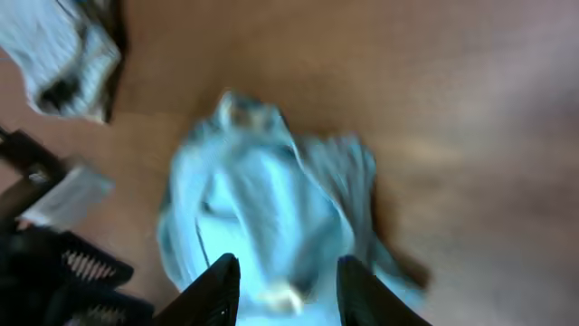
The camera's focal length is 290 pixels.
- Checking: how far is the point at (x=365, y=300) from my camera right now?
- 2.5 in.
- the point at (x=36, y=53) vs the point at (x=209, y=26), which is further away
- The point at (x=36, y=53).
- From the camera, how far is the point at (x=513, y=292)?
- 5.9 in.
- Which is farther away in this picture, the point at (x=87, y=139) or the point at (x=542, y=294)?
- The point at (x=87, y=139).
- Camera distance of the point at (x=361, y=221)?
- 6.8 in.
